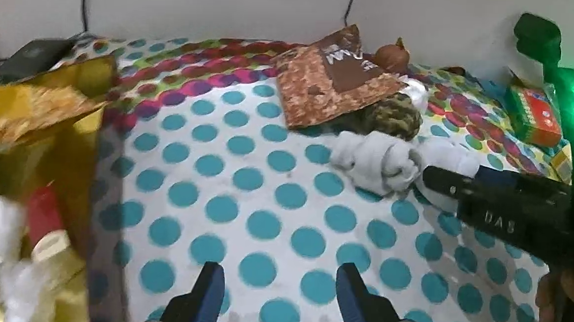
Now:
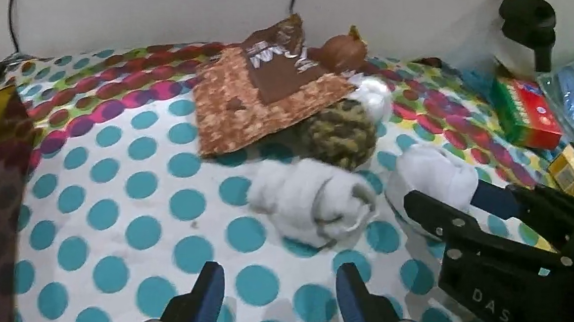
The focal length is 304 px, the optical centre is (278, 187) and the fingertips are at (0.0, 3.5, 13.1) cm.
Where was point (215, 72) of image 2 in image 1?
[296, 64]
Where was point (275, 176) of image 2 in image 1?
[353, 141]
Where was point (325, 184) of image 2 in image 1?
[390, 147]
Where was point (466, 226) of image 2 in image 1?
[474, 189]
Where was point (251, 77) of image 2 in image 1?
[327, 71]
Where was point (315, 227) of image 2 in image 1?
[381, 179]
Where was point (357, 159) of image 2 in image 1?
[406, 136]
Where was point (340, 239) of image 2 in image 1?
[397, 190]
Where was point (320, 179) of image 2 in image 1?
[386, 144]
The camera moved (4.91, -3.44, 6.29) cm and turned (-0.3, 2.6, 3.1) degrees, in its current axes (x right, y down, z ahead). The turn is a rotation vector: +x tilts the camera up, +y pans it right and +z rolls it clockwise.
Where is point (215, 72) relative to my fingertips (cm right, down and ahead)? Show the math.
In image 1: (296, 64)
Lens distortion: too large to triangulate
Depth ≈ 22.4 cm
Right of the camera ≈ -5.0 cm
Down from the camera ≈ -9.1 cm
Offset = (right, down, depth) - fingertips = (-5.0, -9.1, 22.4) - (0.0, 3.5, 13.1) = (-5.0, -12.6, 9.3) cm
Is that point where the fingertips would close? no
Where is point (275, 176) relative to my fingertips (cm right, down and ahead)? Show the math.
In image 1: (353, 141)
Lens distortion: small
Without the rotation = (353, 141) rotated by (0.3, -2.6, -3.1) degrees = (336, 136)
Parallax in x = 336 - 275 = 61 px
Pixels from centre = 336 - 278 = 58 px
Depth = (focal length × move right - pixels from centre × move ahead) / parallax = (304 × 4.91 - 58 × 6.29) / 61 = (1492.64 - 364.82) / 61 = 1127.82 / 61 = 18.5 cm
Right of the camera = (x - centre x) × depth / focal length = (275 - 278) × 18.5 / 304 = -0.2 cm
Down from the camera = (y - centre y) × depth / focal length = (176 - 187) × 18.5 / 304 = -0.7 cm
Offset = (right, down, depth) - fingertips = (-0.2, -0.7, 18.5) - (0.0, 3.5, 13.1) = (-0.2, -4.2, 5.4) cm
Is that point where the fingertips would close? no
